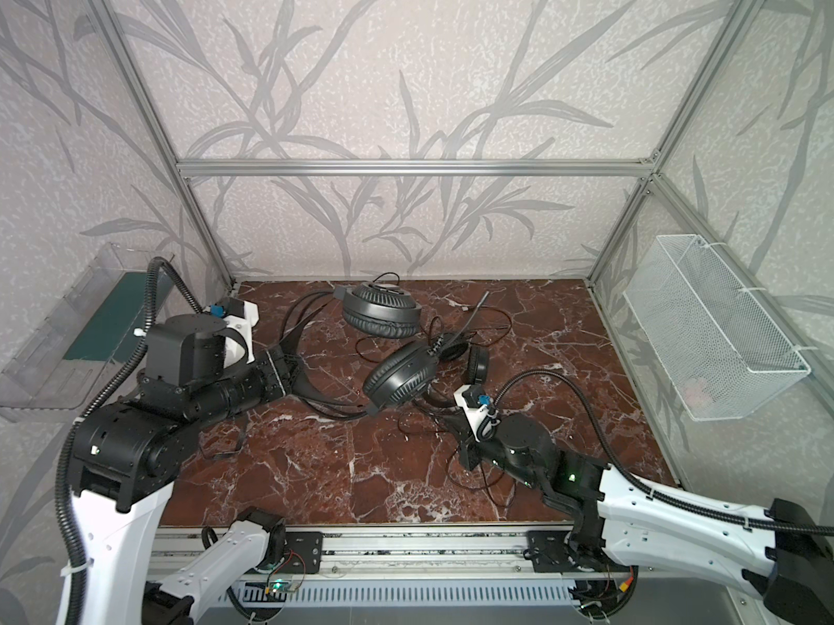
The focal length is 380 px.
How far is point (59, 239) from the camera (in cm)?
65.4
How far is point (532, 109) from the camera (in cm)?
88.3
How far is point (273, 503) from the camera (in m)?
0.82
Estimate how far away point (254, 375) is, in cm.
47.1
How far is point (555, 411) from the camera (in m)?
0.96
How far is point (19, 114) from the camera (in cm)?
58.3
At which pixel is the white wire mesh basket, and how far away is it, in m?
(714, 366), 0.790 m
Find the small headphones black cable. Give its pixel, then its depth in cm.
(465, 308), 116.0 cm
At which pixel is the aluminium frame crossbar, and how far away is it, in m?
(185, 167), 0.957 m
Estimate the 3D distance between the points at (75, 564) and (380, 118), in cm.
90.7
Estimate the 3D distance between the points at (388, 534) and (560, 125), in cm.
99.6
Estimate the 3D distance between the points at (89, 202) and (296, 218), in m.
0.48
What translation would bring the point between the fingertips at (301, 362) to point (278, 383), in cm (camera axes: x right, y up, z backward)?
-0.1, -1.1, 10.9
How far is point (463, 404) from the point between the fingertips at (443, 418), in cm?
11.6
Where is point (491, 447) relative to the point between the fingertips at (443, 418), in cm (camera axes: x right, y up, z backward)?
6.8, -1.9, 11.0
